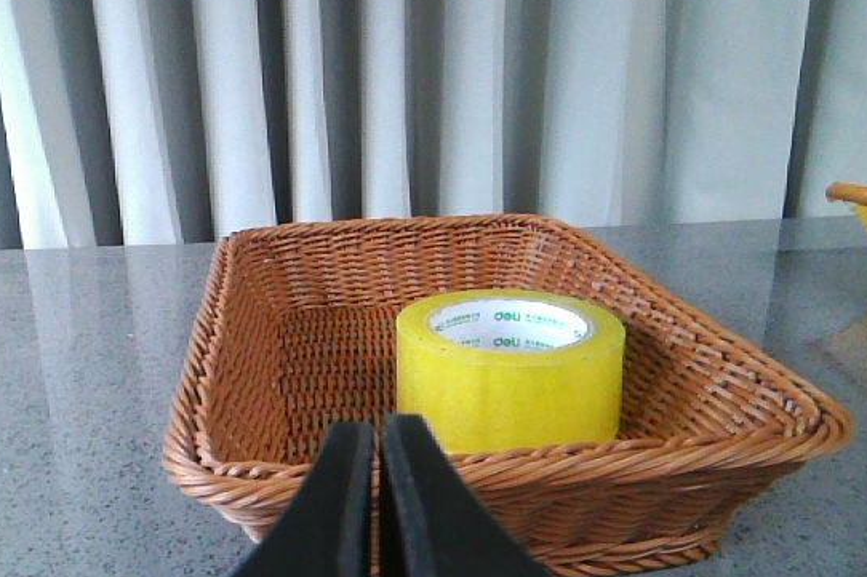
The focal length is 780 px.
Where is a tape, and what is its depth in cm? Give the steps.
Position in the image: (504, 368)
Edge pixels: (397, 370), (621, 370)
Span in pixels = 621 - 397 = 224 px
Actual span ≈ 10.3 cm
Depth = focal length × actual span / span in pixels = 780 × 10.3 / 224 = 35.9 cm
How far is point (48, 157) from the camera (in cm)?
71.9
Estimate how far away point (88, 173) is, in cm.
75.5
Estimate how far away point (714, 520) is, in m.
0.30
